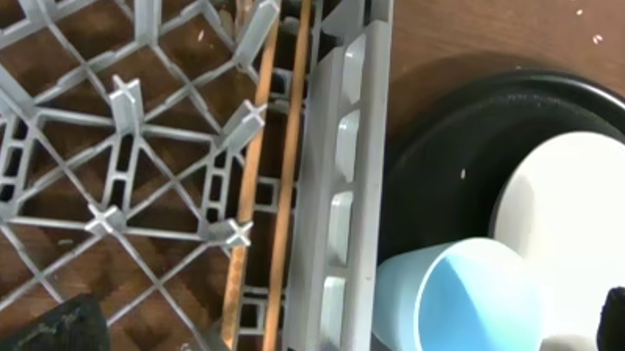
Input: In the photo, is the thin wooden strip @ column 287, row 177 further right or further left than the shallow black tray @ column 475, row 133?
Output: left
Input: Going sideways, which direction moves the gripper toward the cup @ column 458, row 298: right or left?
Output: right
